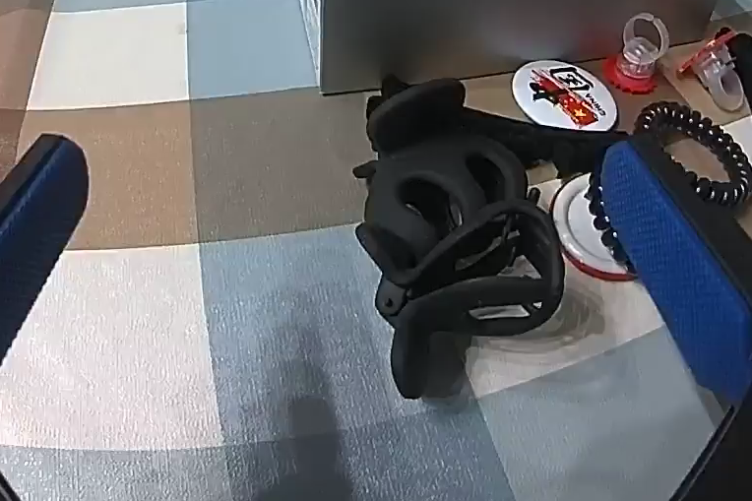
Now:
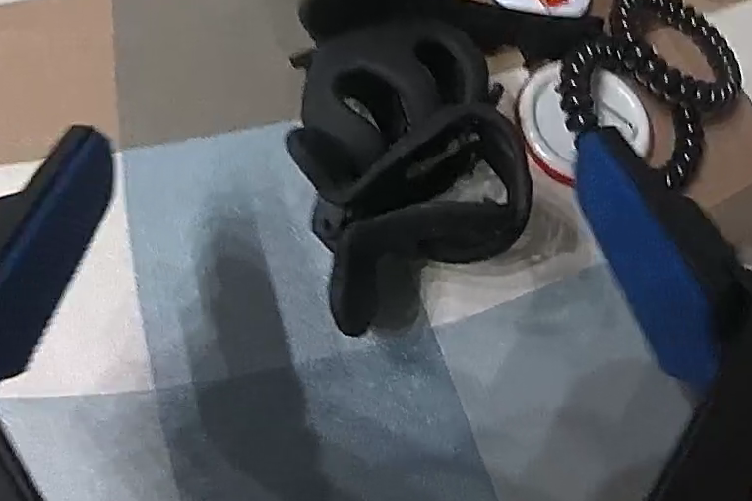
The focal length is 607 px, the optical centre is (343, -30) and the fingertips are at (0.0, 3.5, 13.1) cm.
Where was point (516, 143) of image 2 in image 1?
[551, 234]
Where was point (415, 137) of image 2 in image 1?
[465, 228]
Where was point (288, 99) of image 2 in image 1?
[351, 206]
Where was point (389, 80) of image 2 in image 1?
[442, 185]
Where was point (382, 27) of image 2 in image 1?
[436, 142]
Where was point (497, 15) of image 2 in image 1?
[535, 132]
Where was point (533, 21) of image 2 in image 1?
[567, 137]
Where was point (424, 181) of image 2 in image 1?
[471, 271]
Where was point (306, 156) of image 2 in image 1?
[373, 244]
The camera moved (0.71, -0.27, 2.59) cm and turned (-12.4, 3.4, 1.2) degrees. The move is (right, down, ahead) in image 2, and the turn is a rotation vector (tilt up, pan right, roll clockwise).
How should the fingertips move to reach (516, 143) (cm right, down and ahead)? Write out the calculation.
In image 1: (551, 234)
Lens distortion: too large to triangulate
Depth by eye ≈ 11.5 cm
Right of the camera ≈ 3.5 cm
Down from the camera ≈ 3.5 cm
Offset = (right, down, depth) − fingertips = (3.5, 3.5, 11.5) − (0.0, 3.5, 13.1) = (3.5, 0.0, -1.6) cm
Would closing now pinch that exact spot? maybe
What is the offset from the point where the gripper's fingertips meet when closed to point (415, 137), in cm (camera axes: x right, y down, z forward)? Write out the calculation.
In image 1: (465, 228)
Lens distortion: too large to triangulate
Depth by eye ≈ 11.5 cm
Right of the camera = (x − centre x) × depth / focal length = (415 − 343) × 11.5 / 607 = 1.4 cm
Down from the camera = (y − centre y) × depth / focal length = (137 − (-30)) × 11.5 / 607 = 3.2 cm
Offset = (right, down, depth) − fingertips = (1.4, 3.2, 11.5) − (0.0, 3.5, 13.1) = (1.4, -0.3, -1.6) cm
Would closing now pinch that exact spot? yes
